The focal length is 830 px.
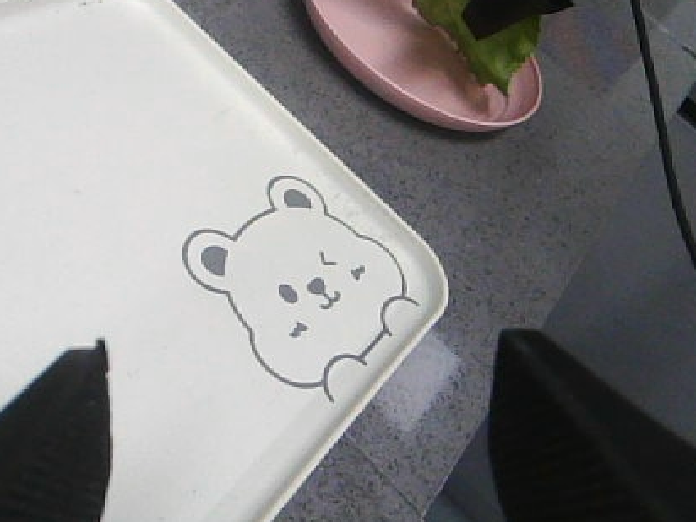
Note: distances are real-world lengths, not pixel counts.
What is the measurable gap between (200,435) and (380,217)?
0.562 ft

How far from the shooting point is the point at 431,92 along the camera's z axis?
565 millimetres

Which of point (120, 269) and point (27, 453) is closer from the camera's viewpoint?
point (27, 453)

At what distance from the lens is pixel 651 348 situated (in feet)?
3.568

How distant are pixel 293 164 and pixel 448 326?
120 millimetres

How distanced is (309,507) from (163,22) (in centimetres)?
28.1

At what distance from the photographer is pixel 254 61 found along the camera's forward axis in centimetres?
50.0

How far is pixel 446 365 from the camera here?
1.410ft

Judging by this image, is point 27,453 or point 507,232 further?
point 507,232

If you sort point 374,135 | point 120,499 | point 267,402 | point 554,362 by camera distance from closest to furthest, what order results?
point 554,362 < point 120,499 < point 267,402 < point 374,135

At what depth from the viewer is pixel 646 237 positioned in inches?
39.94

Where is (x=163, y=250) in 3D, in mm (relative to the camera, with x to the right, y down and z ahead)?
(-84, -4, 377)

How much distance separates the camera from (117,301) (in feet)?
1.151

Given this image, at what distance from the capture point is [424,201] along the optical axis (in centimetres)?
50.1

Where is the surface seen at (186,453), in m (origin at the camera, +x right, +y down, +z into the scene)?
(-0.062, 0.074, 0.328)

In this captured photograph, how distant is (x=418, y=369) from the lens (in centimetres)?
41.9

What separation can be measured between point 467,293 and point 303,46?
19.3 centimetres

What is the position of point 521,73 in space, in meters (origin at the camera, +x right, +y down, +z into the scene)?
(0.128, -0.139, 0.617)

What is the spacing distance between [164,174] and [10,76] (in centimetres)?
8.8

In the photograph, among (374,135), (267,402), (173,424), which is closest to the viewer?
(173,424)

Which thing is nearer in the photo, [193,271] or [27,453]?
[27,453]

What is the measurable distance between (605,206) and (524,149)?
0.226ft

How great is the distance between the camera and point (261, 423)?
353mm
